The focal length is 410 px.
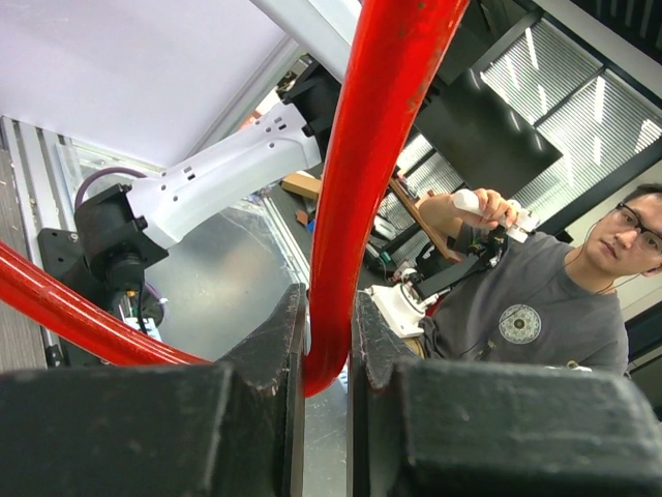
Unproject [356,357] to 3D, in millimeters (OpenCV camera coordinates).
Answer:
(5, 23, 87)

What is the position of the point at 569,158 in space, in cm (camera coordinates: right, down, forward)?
(212.1, -81.1, 357.7)

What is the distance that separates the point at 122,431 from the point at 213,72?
2.428 ft

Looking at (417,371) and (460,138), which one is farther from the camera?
(460,138)

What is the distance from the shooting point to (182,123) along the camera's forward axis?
726 millimetres

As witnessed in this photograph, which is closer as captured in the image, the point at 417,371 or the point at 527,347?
the point at 417,371

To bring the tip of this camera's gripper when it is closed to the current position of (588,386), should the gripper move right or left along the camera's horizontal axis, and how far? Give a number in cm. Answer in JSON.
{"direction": "right", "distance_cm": 2.4}

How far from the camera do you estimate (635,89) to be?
3.406 metres

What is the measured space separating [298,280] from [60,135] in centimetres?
50.3

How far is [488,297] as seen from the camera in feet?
3.425

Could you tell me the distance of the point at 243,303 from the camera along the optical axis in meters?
0.692

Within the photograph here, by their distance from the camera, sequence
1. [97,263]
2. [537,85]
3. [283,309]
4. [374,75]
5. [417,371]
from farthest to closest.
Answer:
[537,85] → [97,263] → [283,309] → [374,75] → [417,371]

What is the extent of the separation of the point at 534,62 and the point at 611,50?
0.608 m

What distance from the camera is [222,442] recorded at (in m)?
0.033

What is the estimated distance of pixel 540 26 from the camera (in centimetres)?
381.6

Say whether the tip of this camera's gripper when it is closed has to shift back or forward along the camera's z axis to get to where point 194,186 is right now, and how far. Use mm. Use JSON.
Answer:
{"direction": "forward", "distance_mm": 247}

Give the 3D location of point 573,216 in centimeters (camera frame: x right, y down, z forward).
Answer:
(210.1, -28.7, 348.5)

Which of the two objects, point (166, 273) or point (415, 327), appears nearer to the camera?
point (166, 273)

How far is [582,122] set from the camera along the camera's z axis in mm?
3568

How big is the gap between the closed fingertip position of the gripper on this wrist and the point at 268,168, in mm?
287

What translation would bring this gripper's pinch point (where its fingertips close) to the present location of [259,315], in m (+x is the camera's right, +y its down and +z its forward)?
(-0.122, 0.096, 0.552)

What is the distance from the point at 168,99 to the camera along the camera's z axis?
0.674 meters

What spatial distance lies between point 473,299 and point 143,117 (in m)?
0.865

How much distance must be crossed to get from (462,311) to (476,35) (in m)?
3.956

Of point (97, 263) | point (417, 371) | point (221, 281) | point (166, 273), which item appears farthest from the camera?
point (221, 281)

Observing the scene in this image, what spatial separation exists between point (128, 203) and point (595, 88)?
4.276 m

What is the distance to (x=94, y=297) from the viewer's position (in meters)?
0.432
